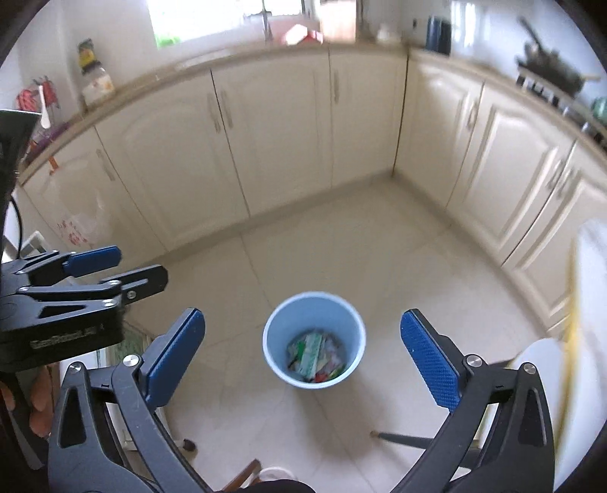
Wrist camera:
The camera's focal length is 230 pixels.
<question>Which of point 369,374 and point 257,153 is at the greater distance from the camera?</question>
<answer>Point 257,153</answer>
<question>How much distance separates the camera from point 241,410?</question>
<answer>0.593 m</answer>
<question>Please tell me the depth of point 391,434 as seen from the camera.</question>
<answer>0.504 m</answer>
